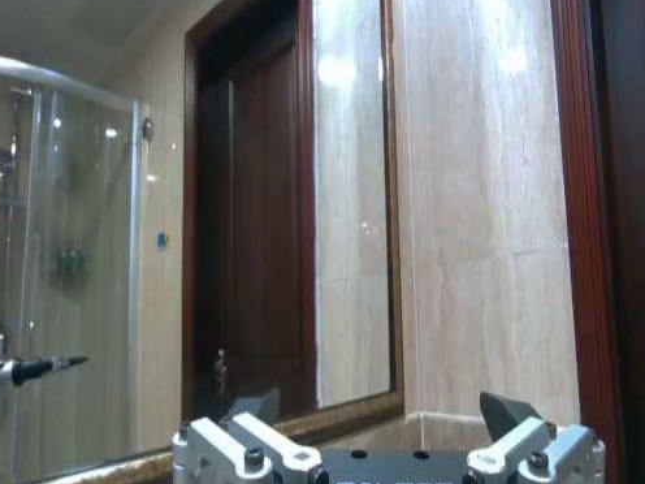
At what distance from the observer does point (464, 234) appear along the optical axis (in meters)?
1.004

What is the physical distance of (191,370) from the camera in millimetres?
1659

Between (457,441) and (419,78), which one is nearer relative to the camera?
(457,441)

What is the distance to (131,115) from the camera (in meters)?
2.034

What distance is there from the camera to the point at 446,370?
993mm

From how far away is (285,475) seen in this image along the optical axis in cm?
12.8

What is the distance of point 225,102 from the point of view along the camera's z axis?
1.806 metres

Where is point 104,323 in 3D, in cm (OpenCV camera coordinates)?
(-105.1, 29.8, 212.9)

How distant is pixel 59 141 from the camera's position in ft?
6.230

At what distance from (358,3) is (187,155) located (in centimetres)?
85.2

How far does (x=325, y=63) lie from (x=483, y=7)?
0.493 m

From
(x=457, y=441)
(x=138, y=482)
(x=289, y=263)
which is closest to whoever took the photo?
(x=138, y=482)

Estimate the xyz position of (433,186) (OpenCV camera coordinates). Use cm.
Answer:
(28.5, -10.6, 107.4)

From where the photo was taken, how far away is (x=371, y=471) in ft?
0.428

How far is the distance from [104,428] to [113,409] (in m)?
0.097

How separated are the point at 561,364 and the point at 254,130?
1242mm

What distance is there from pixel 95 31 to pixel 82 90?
1.112 ft

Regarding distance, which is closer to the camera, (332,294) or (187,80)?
(332,294)

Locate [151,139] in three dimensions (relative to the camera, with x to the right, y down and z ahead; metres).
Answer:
(-0.768, -0.344, 1.993)

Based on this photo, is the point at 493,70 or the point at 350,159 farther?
the point at 350,159

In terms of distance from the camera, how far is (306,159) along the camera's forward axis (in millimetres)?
1352

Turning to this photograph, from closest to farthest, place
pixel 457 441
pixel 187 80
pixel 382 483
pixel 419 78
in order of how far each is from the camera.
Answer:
pixel 382 483
pixel 457 441
pixel 419 78
pixel 187 80

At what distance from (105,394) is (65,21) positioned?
1295 mm
